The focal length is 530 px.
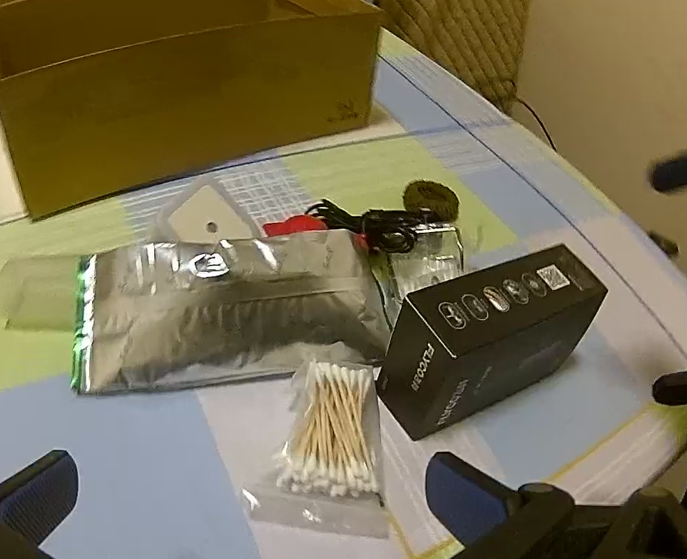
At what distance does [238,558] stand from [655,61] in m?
1.023

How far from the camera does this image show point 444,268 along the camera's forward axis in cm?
36.2

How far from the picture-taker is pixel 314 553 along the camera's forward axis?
0.238m

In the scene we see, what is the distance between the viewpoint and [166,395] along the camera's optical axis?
0.287 meters

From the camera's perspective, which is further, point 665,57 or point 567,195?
point 665,57

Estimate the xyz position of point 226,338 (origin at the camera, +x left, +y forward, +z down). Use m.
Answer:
(0.064, 0.288, 0.032)

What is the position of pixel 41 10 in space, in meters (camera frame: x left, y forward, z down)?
(0.290, 0.427, -0.284)

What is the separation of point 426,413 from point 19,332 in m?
0.258

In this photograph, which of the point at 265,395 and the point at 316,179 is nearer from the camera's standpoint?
the point at 265,395

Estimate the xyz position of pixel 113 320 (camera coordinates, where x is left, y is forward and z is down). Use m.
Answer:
(0.127, 0.277, 0.022)

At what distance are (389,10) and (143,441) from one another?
0.844 m

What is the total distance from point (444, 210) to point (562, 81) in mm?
803

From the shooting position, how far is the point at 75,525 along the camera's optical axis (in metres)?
0.222

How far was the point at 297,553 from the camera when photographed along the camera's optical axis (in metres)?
0.237

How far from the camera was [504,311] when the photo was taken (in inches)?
10.36

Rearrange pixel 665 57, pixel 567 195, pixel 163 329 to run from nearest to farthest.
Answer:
pixel 163 329
pixel 567 195
pixel 665 57

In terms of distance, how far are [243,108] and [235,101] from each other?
0.041 feet

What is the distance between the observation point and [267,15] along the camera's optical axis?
0.591 metres

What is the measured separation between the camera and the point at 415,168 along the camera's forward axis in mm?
493

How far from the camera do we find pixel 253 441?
277mm

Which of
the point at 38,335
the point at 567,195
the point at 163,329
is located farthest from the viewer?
the point at 567,195

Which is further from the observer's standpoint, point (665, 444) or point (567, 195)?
point (567, 195)

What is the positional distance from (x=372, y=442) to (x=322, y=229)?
0.468 feet
